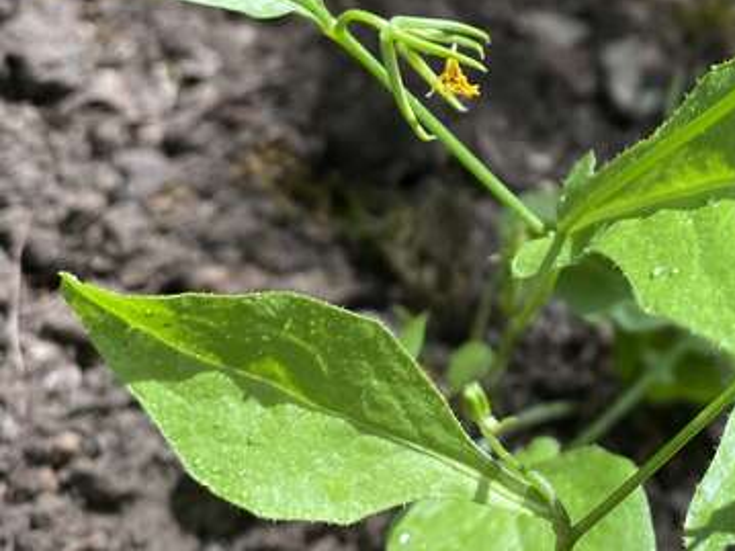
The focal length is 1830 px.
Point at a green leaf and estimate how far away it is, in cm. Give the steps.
Pixel: (289, 402)
Edges: (64, 291), (543, 509)
Size in the image = √((543 - 64)² + (509 - 291)²) = 526 px
True size ≈ 5.7 cm
Distance = focal length × true size / size in the image = 1830 × 5.7 / 526 = 19.8 cm
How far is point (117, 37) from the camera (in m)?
0.276
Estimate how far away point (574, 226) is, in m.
0.214
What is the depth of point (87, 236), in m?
0.256
